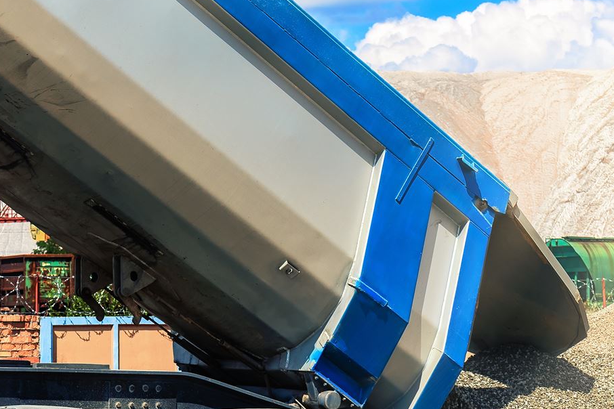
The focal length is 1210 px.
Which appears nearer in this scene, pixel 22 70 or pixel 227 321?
pixel 22 70

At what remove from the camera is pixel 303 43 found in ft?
25.4

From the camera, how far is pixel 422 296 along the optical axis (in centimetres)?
840

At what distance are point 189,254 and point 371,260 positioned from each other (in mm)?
1221

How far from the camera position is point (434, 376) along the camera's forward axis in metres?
8.50

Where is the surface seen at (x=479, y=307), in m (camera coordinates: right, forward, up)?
(1.39, 9.92, -0.84)

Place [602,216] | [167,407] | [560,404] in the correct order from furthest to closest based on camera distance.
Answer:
[602,216], [560,404], [167,407]

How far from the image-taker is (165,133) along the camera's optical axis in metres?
7.20

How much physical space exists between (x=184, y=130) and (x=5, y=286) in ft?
87.9

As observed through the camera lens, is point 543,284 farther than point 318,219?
Yes

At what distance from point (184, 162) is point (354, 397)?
2147 mm

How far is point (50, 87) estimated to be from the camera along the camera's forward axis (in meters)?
6.87

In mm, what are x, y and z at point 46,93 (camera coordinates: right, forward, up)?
(-1499, 6889, 641)

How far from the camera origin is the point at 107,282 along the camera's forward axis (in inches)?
327

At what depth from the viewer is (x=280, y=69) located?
7.65 meters

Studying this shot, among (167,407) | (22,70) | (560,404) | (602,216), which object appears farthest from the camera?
(602,216)

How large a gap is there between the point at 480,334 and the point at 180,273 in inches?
133

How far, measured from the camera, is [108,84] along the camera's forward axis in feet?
22.9

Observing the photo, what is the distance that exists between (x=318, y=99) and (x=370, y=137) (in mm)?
475

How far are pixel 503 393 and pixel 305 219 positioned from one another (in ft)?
8.73

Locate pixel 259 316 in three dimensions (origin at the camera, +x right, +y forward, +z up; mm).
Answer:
(-313, 8042, -748)

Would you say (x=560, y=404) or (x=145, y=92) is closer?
(x=145, y=92)

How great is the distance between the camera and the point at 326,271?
26.0 ft
